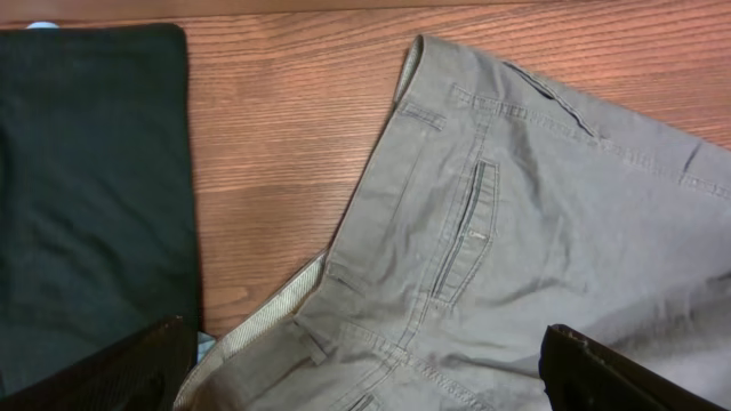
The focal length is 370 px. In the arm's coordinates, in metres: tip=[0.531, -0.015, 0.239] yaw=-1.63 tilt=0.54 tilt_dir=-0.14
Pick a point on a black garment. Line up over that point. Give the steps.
Black garment: pixel (99, 244)
Spot straight below the gripper: (351, 266)
Offset right in the picture ~ -0.208 m
Offset up in the picture ~ 0.019 m
Picture right, in the arm's axes = (cos(yaw), sin(yaw)) = (cos(-1.63), sin(-1.63)) = (-0.059, -0.998)
Picture up, in the arm's axes = (-sin(yaw), cos(yaw)) = (0.998, -0.059)
Move = offset right * picture right + offset up * picture up = -0.208 * (-0.059, -0.998) + 0.019 * (0.998, -0.059) = (0.031, 0.206) m
Target = tip + move = (0.531, -0.015) + (0.031, 0.206) = (0.562, 0.191) m
Length of the move = sqrt(0.031**2 + 0.206**2) = 0.208 m
Lined up to begin with (within 0.02 m)? 0.208 >= 0.02, so no
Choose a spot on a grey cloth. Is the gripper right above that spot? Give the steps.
Grey cloth: pixel (539, 212)
Spot straight below the gripper: (351, 266)
Offset right in the picture ~ 0.176 m
Offset up in the picture ~ 0.053 m
Picture right, in the arm's axes = (cos(yaw), sin(yaw)) = (cos(-1.63), sin(-1.63)) = (-0.059, -0.998)
Picture up, in the arm's axes = (-sin(yaw), cos(yaw)) = (0.998, -0.059)
Move = offset right * picture right + offset up * picture up = 0.176 * (-0.059, -0.998) + 0.053 * (0.998, -0.059) = (0.043, -0.179) m
Target = tip + move = (0.531, -0.015) + (0.043, -0.179) = (0.574, -0.194) m
Length of the move = sqrt(0.043**2 + (-0.179)**2) = 0.184 m
Lined up (within 0.02 m)? 0.184 >= 0.02, so no
